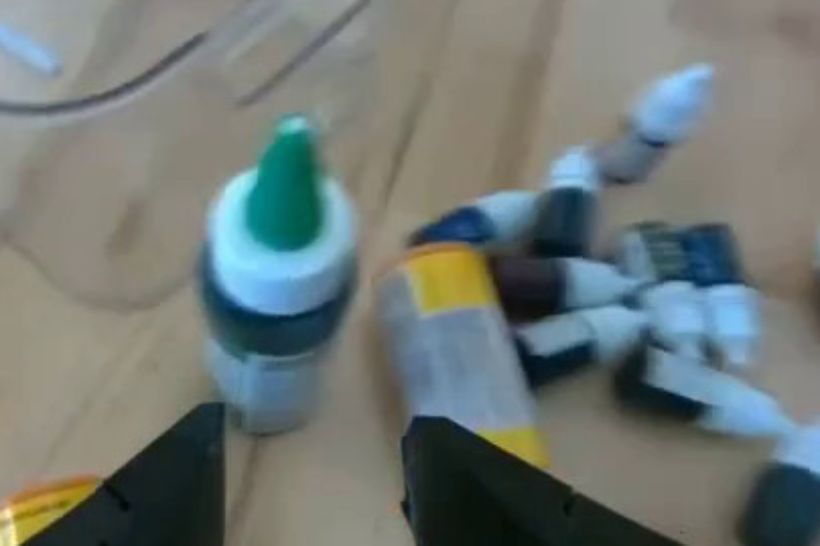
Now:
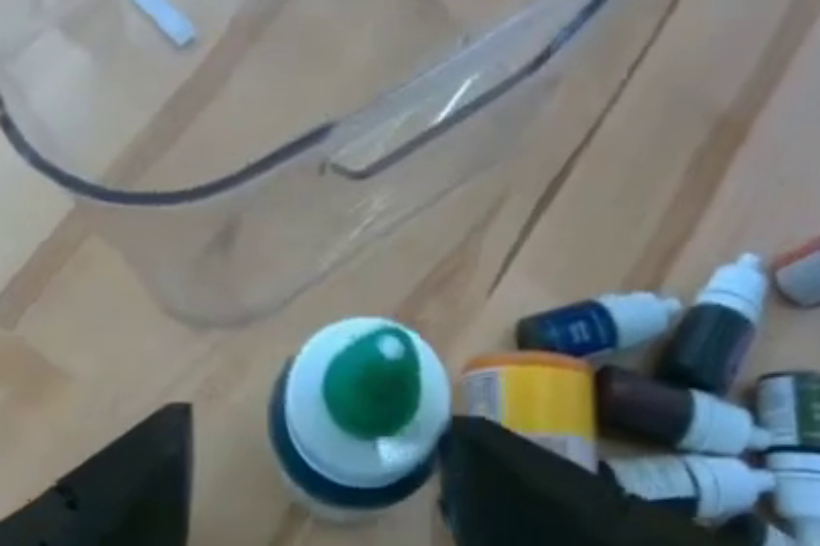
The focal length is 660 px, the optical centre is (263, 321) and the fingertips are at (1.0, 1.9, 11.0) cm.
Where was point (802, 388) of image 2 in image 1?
[648, 235]
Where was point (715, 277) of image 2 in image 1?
[554, 167]
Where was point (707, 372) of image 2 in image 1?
[572, 240]
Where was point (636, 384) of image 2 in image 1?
[519, 261]
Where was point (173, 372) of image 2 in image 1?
[104, 360]
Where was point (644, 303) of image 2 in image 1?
[507, 198]
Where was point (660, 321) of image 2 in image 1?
[524, 209]
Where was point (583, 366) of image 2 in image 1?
[474, 250]
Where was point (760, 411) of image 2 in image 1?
[619, 262]
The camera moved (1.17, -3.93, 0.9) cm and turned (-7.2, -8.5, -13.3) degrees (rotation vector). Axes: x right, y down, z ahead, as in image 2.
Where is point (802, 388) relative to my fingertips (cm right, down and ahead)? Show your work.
In image 1: (648, 235)
Lens distortion: small
Without the rotation = (648, 235) rotated by (7.2, 8.5, 13.3) degrees = (822, 251)
Parallax in y = 251 − 388 = -137 px
Pixels from centre = 251 − 321 = -70 px
Depth = (focal length × move down − pixels from centre × move ahead) / parallax = (660 × (-3.93) − (-70) × 0.9) / (-137) = (-2593.8 − (-63)) / (-137) = -2530.8 / (-137) = 18.5 cm
Right of the camera ≈ 15.4 cm
Down from the camera ≈ 1.9 cm
From the fingertips = (right, down, depth) − fingertips = (15.4, 1.9, 18.5) − (1.0, 1.9, 11.0) = (14.4, 0.0, 7.5) cm
Would the fingertips close on that exact spot? no
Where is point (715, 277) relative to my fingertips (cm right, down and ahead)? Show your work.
In image 1: (554, 167)
Lens distortion: small
Without the rotation = (554, 167) rotated by (7.2, 8.5, 13.3) degrees = (734, 153)
Parallax in y = 153 − 277 = -124 px
Pixels from centre = 153 − 321 = -168 px
Depth = (focal length × move down − pixels from centre × move ahead) / parallax = (660 × (-3.93) − (-168) × 0.9) / (-124) = (-2593.8 − (-151.2)) / (-124) = -2442.6 / (-124) = 19.7 cm
Right of the camera ≈ 13.7 cm
Down from the camera ≈ -1.3 cm
From the fingertips = (right, down, depth) − fingertips = (13.7, -1.3, 19.7) − (1.0, 1.9, 11.0) = (12.7, -3.2, 8.7) cm
Would the fingertips close on that exact spot? no
